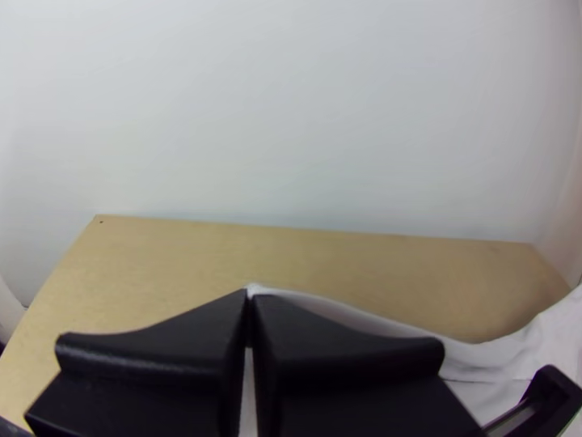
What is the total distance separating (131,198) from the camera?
0.447 m

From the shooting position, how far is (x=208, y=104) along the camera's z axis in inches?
15.69

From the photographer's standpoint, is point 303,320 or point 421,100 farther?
point 421,100

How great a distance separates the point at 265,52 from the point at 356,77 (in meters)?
0.155

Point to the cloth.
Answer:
(364, 319)

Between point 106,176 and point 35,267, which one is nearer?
point 106,176

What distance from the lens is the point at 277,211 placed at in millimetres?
513

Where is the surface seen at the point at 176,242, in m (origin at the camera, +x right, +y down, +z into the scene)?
(-0.180, 0.038, 0.417)

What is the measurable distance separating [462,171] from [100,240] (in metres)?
0.736

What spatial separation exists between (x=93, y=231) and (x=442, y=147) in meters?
0.688

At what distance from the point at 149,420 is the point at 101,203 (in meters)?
0.532

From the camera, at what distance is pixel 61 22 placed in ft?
0.848

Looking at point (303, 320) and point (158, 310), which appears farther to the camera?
point (158, 310)

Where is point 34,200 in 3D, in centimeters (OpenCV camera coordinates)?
(-52.9, -4.1, 39.9)

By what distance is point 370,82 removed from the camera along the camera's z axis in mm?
423

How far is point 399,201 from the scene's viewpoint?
1.807 feet

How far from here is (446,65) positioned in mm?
422

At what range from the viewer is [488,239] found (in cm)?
67.4
